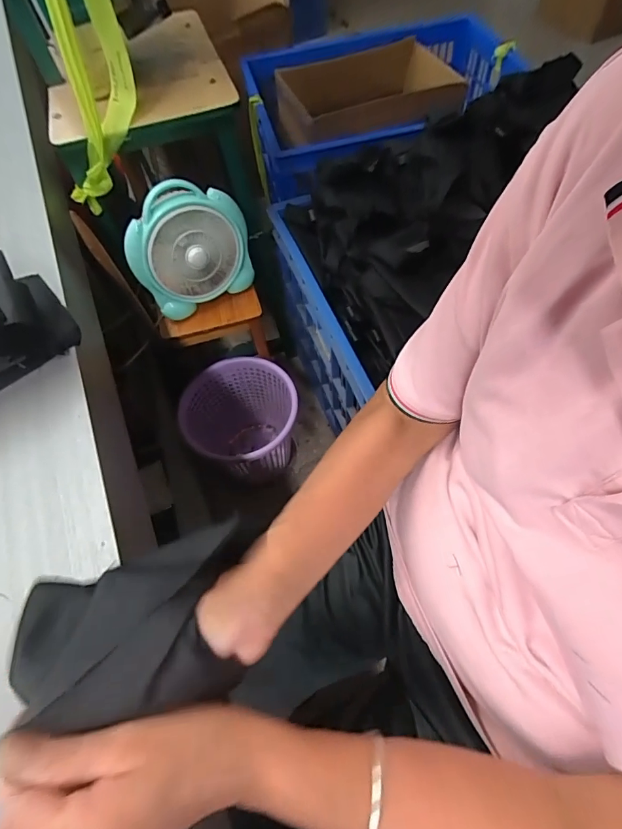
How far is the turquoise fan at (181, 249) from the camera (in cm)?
85.7
